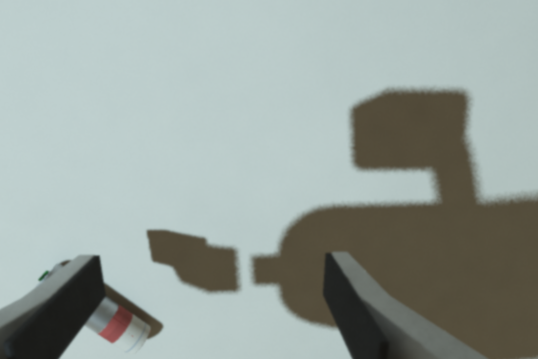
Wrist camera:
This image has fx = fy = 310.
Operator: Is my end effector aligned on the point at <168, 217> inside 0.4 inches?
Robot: no
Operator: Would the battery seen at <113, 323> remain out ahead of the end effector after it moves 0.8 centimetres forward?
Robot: yes
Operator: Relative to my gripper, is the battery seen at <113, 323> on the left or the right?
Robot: My answer: left.
